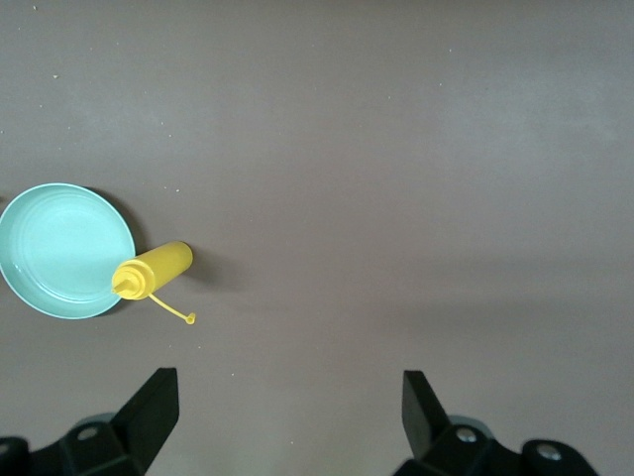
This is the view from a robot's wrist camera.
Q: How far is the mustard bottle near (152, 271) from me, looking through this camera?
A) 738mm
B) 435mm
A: B
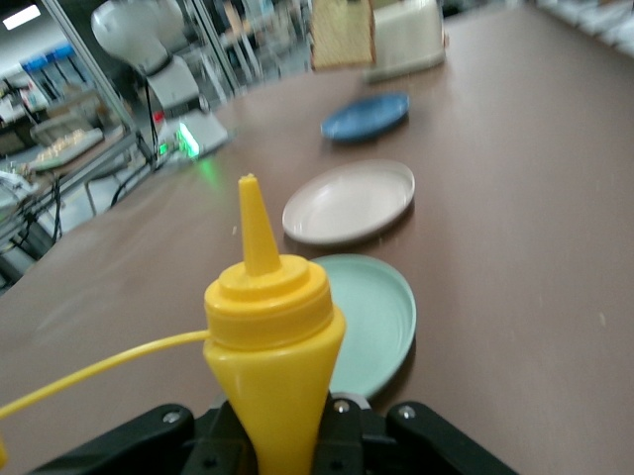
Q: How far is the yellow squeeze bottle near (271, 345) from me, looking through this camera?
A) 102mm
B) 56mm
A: A
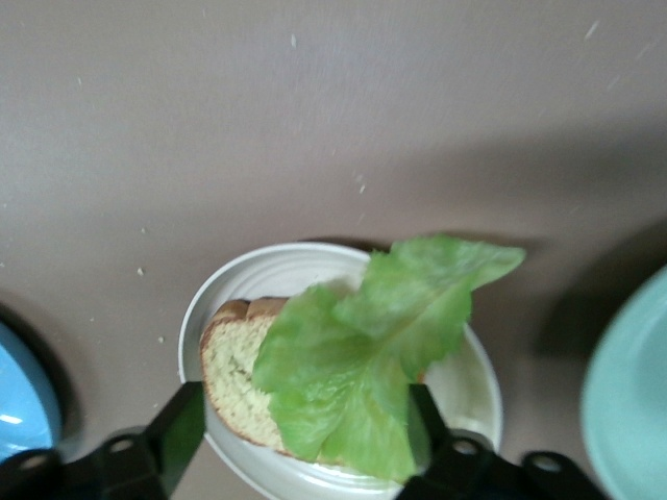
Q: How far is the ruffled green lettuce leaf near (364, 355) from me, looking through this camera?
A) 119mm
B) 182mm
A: B
